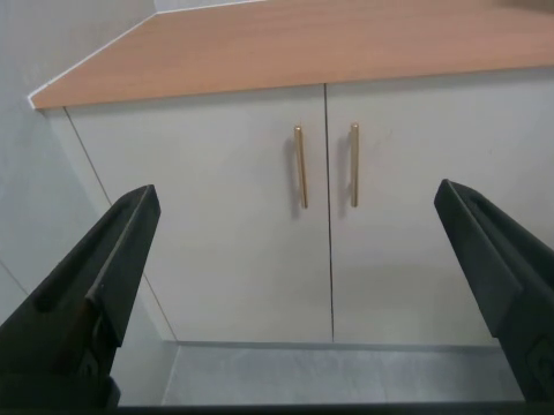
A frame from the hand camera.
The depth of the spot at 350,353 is 1.016 meters.
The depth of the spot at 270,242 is 0.728 meters.
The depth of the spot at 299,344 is 1.037 meters.
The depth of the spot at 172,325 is 0.930 meters.
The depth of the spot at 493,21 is 0.641 meters.
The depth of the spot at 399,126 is 0.559 meters.
